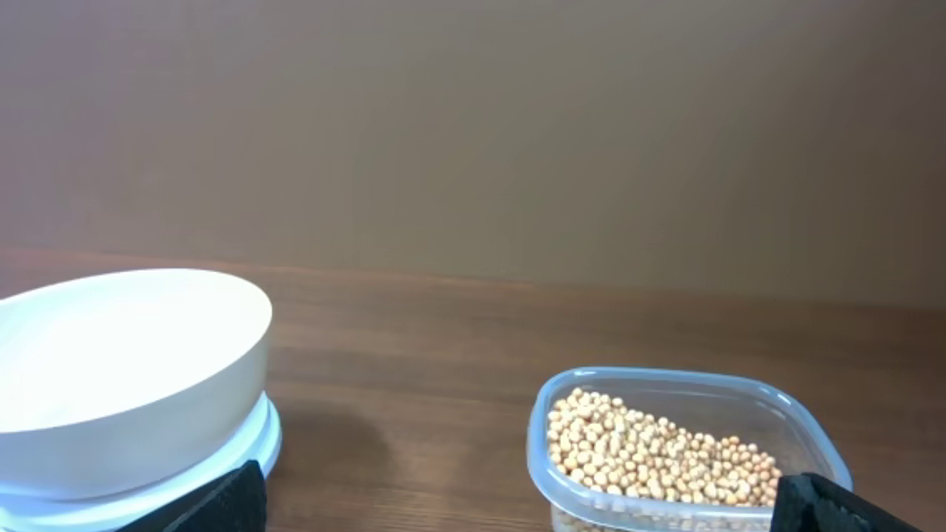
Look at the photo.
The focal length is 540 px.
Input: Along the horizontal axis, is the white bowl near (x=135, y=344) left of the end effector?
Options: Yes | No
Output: Yes
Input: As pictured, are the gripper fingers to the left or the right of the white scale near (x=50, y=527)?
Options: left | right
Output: right
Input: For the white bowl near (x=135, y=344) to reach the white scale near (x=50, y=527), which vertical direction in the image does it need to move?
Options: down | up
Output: down
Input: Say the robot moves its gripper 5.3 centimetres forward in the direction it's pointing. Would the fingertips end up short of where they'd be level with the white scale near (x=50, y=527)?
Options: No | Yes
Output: Yes
